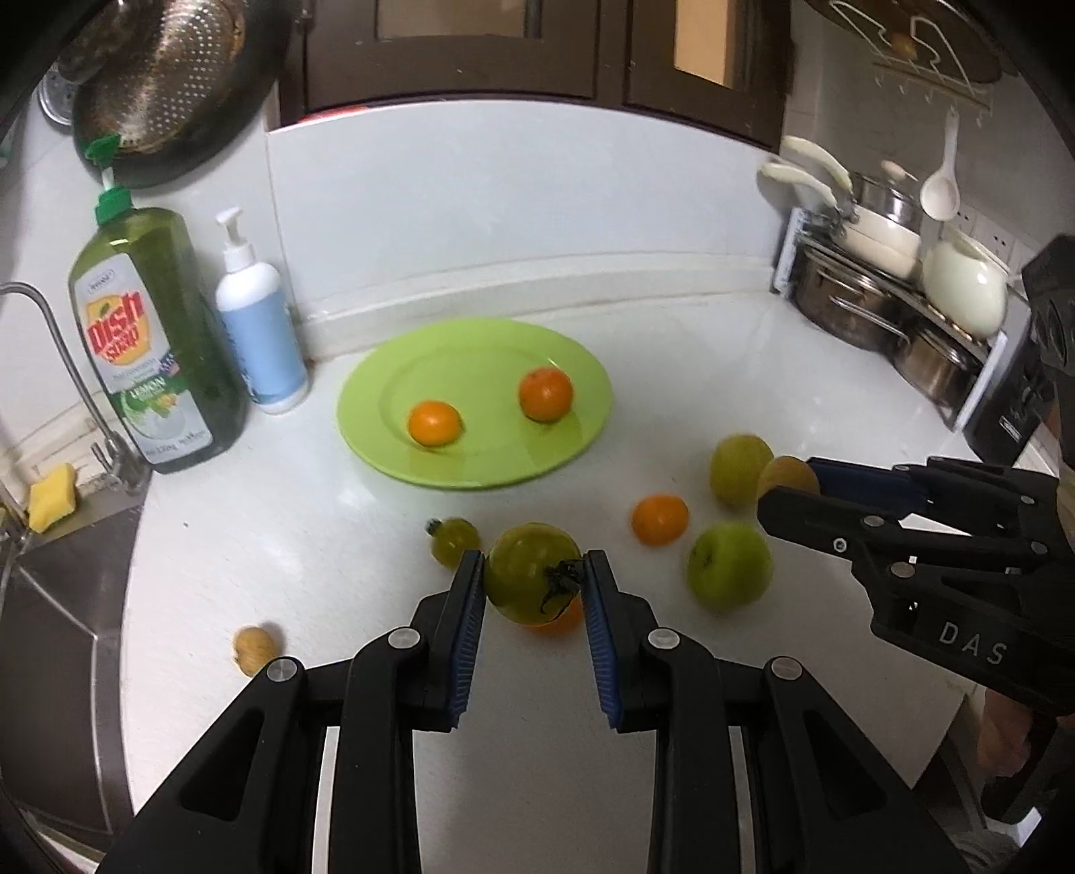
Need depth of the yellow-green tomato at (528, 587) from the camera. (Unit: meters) It's about 0.104 m away.
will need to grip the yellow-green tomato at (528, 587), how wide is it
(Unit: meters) Probably around 0.023 m.
